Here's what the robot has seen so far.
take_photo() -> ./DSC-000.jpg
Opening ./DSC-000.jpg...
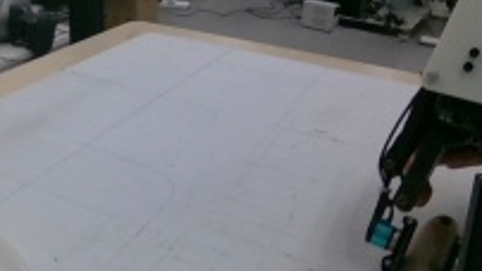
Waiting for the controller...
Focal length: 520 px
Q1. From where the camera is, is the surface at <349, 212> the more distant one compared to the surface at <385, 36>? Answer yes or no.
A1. No.

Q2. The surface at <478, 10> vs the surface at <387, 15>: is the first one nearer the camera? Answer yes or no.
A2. Yes.

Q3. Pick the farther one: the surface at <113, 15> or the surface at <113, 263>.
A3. The surface at <113, 15>.

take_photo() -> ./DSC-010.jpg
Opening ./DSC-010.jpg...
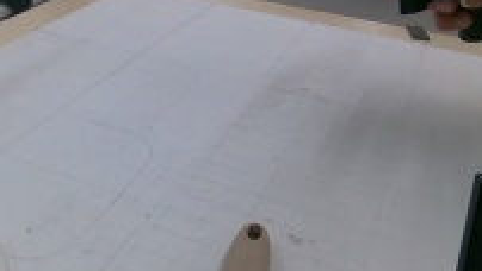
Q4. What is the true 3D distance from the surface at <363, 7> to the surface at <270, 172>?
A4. 2586 mm.

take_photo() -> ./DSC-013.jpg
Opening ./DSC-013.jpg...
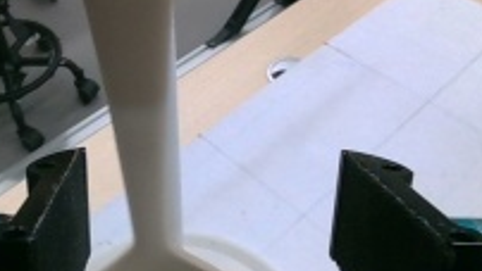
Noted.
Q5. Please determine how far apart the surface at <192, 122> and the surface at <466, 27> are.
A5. 354 mm.

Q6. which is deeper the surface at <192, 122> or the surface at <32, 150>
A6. The surface at <32, 150>.

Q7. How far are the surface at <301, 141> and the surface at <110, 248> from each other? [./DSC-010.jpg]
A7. 183 mm.

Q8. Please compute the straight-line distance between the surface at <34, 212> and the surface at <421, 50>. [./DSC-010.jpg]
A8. 462 mm.

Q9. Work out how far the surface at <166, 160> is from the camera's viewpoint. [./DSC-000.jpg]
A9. 423 mm.

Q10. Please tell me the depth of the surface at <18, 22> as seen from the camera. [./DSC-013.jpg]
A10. 1428 mm.

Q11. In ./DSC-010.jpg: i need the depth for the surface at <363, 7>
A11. 2796 mm.

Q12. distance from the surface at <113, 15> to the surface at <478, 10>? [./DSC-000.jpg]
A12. 2549 mm.

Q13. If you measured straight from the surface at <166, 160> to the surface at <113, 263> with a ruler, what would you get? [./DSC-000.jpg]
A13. 133 mm.

